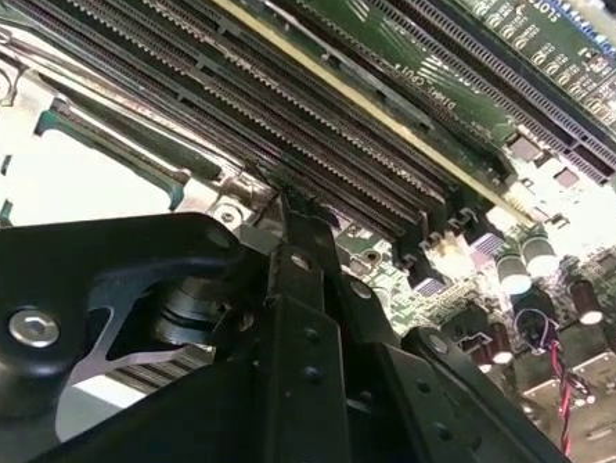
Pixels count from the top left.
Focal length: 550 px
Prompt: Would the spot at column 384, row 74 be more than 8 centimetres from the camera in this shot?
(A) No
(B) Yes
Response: B

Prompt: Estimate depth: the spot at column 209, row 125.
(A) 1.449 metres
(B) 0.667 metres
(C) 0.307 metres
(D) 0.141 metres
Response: D

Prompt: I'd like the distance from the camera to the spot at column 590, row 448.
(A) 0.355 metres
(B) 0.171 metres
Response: B

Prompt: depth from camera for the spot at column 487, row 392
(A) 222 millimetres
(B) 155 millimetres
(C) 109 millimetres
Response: C

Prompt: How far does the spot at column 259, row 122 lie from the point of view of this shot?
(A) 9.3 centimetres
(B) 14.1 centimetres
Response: B

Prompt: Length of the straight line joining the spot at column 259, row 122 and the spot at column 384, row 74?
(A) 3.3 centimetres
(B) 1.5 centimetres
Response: A

